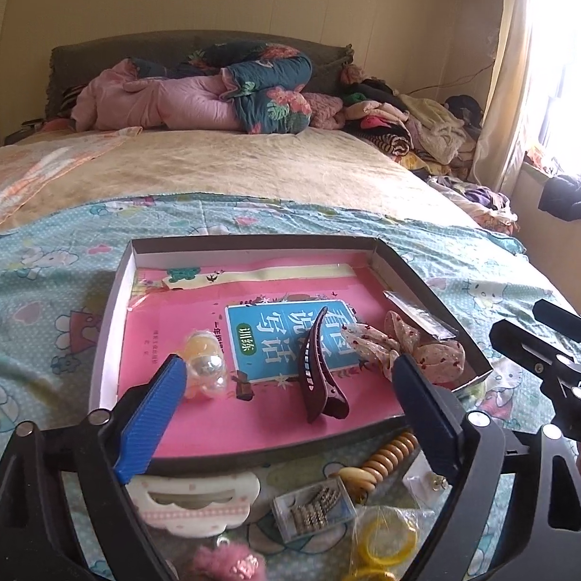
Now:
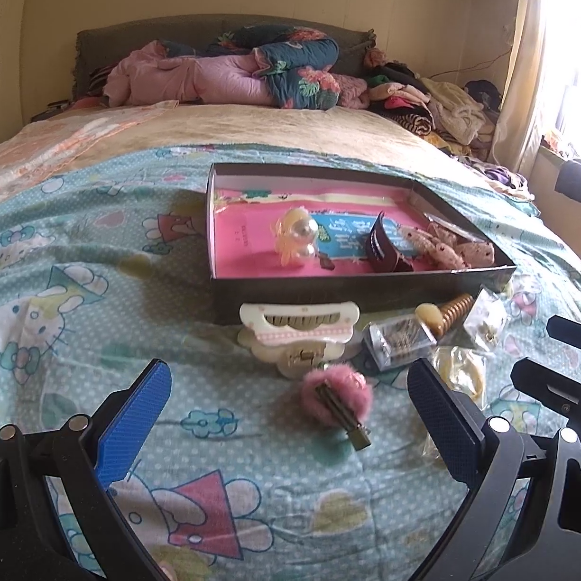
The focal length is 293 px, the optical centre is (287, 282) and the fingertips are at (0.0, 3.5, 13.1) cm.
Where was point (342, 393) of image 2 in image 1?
out of view
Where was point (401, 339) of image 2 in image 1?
[311, 514]
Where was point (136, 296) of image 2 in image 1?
[43, 430]
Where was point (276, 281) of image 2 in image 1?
[162, 460]
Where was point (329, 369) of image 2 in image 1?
[219, 550]
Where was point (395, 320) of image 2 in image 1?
[311, 484]
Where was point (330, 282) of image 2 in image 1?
[227, 456]
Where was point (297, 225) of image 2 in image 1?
[196, 363]
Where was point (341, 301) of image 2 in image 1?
[240, 469]
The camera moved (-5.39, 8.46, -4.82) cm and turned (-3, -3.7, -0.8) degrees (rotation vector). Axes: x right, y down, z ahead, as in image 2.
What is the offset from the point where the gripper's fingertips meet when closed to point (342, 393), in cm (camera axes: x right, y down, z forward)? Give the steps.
In image 1: out of view, so can't triangulate
Estimated depth ≈ 13.8 cm
Right of the camera ≈ 2.8 cm
Down from the camera ≈ 5.6 cm
From the fingertips = (right, down, depth) − fingertips = (2.8, 5.6, 13.8) − (0.0, 3.5, 13.1) = (2.8, 2.1, 0.7) cm
Between the fingers? no
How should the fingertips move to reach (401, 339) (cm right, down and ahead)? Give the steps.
In image 1: (311, 514)
Lens distortion: too large to triangulate
Estimated depth ≈ 17.7 cm
Right of the camera ≈ 7.4 cm
Down from the camera ≈ 3.7 cm
From the fingertips = (right, down, depth) − fingertips = (7.4, 3.7, 17.7) − (0.0, 3.5, 13.1) = (7.4, 0.2, 4.6) cm
Between the fingers? no
